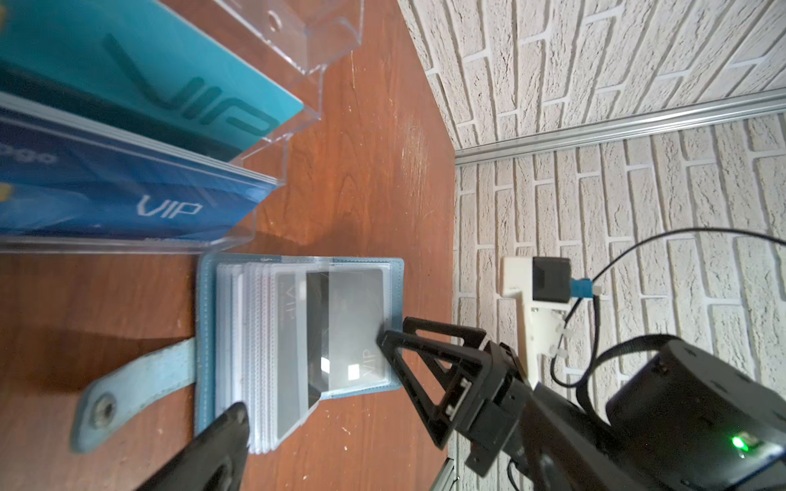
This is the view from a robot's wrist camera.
- Image-frame direction for moving the grey credit card located at (353, 323) into line with the gripper: left or right?
- right
- Looking through the camera, how would the snap strap located at (140, 383) have to move, left/right, up/down and forward/back, to end up at the grey credit card located at (353, 323)? No need to be exact.
- right by 0.08m, up by 0.00m and forward by 0.09m
